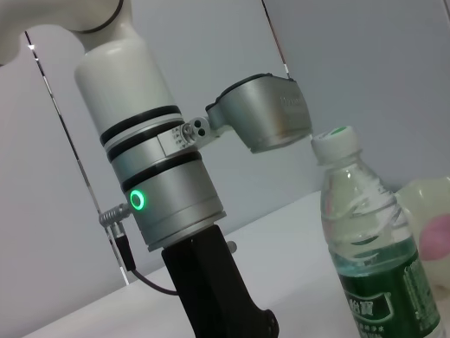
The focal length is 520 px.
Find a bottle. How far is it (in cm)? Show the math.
Position in the image: (366, 230)
Edge pixels: (331, 256), (409, 227)
Span in pixels = √((409 − 331)² + (256 − 227)²) = 83 px
Real span ≈ 5.8 cm
Distance = focal length × real span ÷ span in pixels = 520 × 5.8 ÷ 83 = 36.3 cm
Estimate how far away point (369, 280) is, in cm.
36.2
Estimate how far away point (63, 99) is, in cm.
83.2
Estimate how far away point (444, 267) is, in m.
0.43
